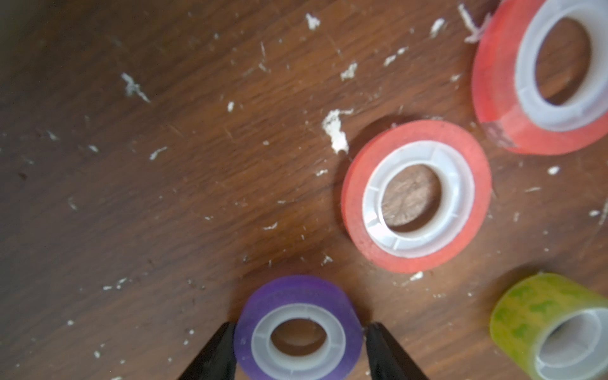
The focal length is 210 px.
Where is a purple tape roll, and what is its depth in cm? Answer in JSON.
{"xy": [294, 297], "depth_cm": 7.9}
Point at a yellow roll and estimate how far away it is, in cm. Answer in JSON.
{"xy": [549, 315], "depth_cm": 8.2}
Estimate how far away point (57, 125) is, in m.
0.07
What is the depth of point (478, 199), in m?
0.08
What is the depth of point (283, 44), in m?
0.07
